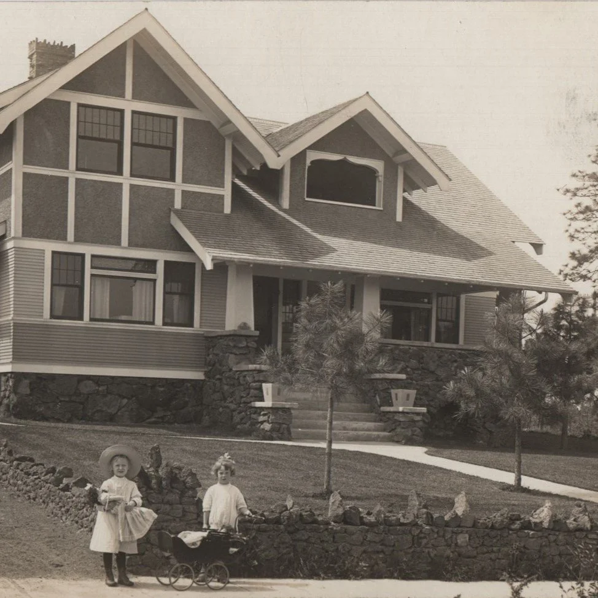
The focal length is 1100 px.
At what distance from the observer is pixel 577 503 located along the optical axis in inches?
552

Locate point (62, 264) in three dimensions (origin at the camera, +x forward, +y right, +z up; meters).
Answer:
(22.52, -4.82, 0.71)

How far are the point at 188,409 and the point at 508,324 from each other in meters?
8.51

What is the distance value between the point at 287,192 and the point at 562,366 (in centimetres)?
964

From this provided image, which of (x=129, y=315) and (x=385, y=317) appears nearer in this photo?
(x=385, y=317)

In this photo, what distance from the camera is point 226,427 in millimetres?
22641

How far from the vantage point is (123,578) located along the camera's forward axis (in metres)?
10.5

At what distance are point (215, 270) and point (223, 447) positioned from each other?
6633 mm

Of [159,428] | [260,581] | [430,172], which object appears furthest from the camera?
[430,172]

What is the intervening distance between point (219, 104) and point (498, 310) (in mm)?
8632

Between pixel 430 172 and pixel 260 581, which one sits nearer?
pixel 260 581

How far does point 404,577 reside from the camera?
12.3 m

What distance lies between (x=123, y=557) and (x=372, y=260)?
14626 mm

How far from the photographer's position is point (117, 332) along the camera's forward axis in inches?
901

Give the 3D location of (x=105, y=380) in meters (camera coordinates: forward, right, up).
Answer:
(22.75, -4.00, -1.68)

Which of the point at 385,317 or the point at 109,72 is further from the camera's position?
the point at 109,72

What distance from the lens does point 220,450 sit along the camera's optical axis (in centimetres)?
1758

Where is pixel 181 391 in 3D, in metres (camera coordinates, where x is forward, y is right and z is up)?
(23.50, -2.51, -1.97)

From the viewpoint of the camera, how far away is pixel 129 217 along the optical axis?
23.1 meters

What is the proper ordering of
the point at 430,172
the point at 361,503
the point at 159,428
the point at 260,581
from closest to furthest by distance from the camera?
the point at 260,581
the point at 361,503
the point at 159,428
the point at 430,172

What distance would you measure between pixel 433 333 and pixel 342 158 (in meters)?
4.78

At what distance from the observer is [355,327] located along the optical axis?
51.0 feet

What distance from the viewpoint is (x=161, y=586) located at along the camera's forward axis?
10680 mm
